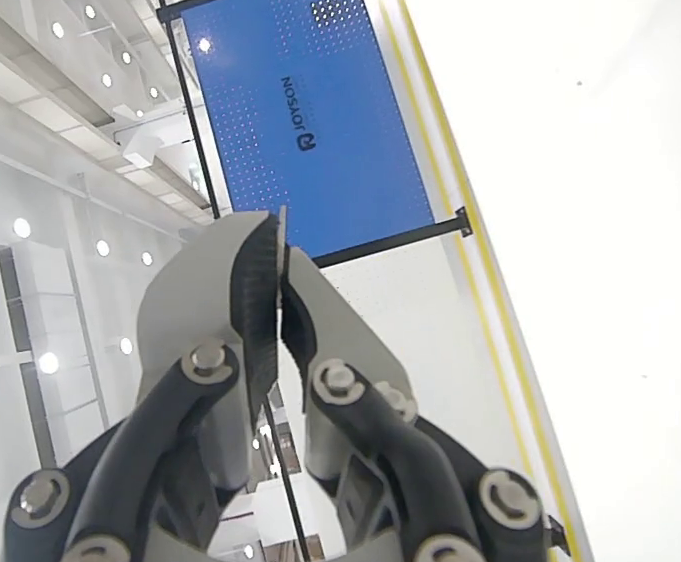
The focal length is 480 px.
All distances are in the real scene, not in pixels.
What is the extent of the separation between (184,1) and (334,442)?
267.4 cm

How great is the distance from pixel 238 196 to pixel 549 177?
2007mm

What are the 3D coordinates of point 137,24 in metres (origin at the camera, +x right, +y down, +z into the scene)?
(-2.633, -3.350, 5.783)

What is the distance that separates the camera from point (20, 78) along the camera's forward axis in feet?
15.468

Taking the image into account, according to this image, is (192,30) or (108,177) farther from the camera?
(108,177)

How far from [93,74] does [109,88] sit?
24.3cm

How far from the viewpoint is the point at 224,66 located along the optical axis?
87.72 inches

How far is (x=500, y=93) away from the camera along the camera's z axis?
1.212ft

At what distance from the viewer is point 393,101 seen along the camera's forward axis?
228.7cm

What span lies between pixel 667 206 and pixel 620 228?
42mm

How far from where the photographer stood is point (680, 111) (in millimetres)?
216

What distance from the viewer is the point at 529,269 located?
41.3cm

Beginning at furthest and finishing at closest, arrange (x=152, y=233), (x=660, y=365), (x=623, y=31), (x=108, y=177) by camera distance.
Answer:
(x=152, y=233), (x=108, y=177), (x=660, y=365), (x=623, y=31)

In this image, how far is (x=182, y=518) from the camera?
7.9cm

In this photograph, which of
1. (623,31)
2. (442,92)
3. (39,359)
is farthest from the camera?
(39,359)

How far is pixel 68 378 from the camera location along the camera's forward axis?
17.288ft

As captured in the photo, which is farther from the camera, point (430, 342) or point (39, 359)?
point (39, 359)

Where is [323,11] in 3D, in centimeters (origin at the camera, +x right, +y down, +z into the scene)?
(-7.8, -132.2, 227.0)

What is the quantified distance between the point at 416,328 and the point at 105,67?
18.269 ft

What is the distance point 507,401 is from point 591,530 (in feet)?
6.260

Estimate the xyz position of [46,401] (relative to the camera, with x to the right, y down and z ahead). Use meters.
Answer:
(-3.247, 1.349, 4.999)

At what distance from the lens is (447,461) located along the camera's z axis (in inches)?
3.19

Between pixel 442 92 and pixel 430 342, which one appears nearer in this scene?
pixel 442 92
